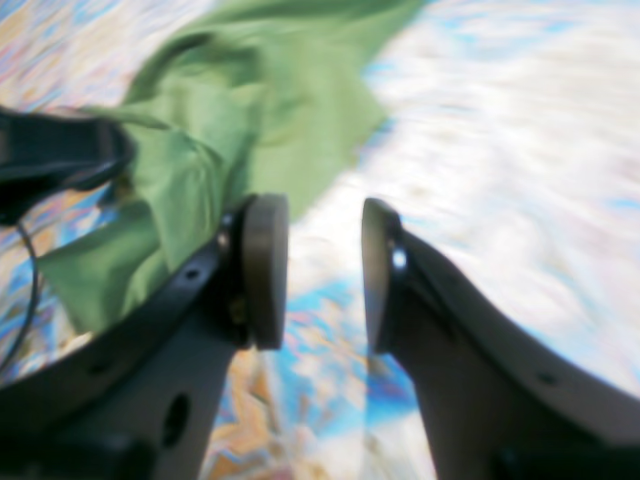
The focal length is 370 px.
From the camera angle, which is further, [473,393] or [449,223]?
[449,223]

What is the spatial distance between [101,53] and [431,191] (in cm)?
39.8

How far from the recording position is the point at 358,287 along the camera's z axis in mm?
218

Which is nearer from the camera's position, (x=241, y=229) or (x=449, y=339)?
(x=449, y=339)

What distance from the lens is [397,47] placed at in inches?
10.66

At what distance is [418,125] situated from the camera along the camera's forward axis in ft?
0.796

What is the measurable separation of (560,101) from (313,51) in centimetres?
18.2

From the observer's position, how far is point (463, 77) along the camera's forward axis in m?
0.244

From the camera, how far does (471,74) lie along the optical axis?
24.3cm

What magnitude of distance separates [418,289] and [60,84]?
0.490 metres

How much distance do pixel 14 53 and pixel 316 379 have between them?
1.904ft

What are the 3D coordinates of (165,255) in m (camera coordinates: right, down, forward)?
(-0.115, 0.012, 0.270)

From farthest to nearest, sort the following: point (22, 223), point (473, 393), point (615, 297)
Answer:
point (22, 223), point (615, 297), point (473, 393)

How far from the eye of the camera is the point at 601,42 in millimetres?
221

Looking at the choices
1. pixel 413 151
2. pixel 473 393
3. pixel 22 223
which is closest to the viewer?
pixel 473 393

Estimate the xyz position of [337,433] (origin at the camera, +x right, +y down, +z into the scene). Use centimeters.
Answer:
(0.9, 10.3, 19.5)

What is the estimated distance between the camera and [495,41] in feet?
0.805

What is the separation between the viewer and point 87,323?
0.872ft

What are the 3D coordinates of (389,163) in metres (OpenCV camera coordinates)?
(0.045, -0.050, 0.240)

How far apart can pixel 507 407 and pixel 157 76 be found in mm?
394

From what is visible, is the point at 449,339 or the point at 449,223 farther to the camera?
the point at 449,223

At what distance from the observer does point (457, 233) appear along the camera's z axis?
210 mm

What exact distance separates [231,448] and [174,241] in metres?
0.142
